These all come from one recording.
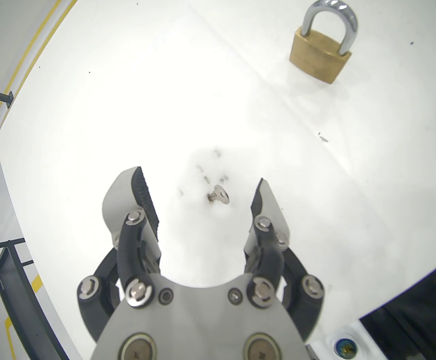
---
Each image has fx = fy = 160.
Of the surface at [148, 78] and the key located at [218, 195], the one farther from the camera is the surface at [148, 78].
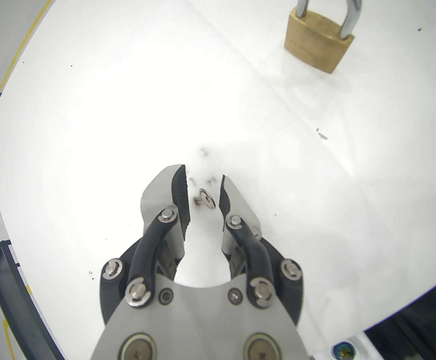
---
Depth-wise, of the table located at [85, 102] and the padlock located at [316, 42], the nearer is the padlock.
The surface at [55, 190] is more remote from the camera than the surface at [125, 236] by 1.6 in.
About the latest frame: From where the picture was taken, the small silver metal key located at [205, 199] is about 5.5 in away.
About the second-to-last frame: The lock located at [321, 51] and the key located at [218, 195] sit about 5.6 in from each other.
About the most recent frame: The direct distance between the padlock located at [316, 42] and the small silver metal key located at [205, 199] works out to 5.5 in.
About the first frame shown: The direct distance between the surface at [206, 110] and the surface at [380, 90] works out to 6.1 in.
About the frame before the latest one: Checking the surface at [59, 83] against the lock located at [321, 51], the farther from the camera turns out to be the surface at [59, 83].
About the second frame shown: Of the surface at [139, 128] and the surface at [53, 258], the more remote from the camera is the surface at [53, 258].
